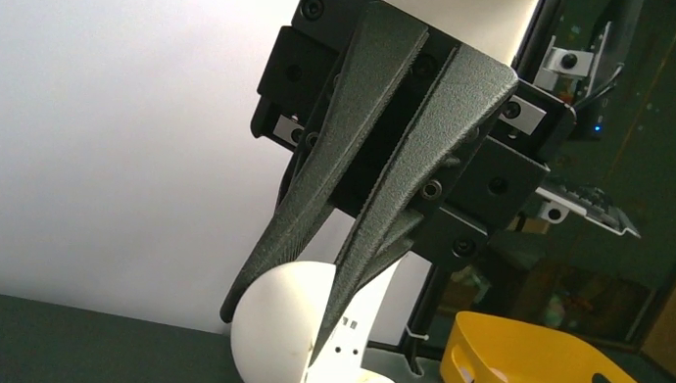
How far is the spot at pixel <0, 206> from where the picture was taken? 59.7 cm.
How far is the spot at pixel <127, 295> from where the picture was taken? 66.1 cm.
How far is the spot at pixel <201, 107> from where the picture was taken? 60.5 cm.
